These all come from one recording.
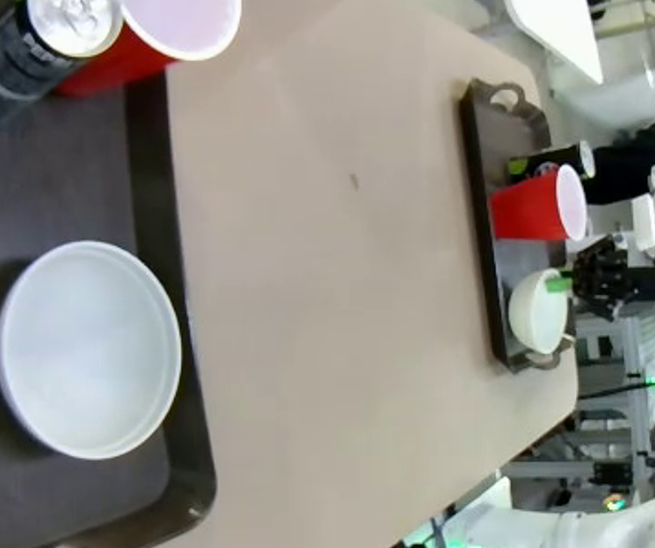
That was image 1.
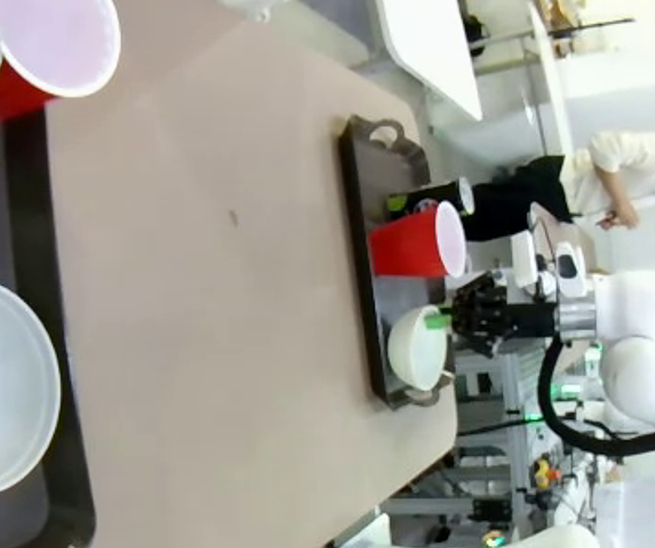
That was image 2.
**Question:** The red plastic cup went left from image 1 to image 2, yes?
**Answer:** yes

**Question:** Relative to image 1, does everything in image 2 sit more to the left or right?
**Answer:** left

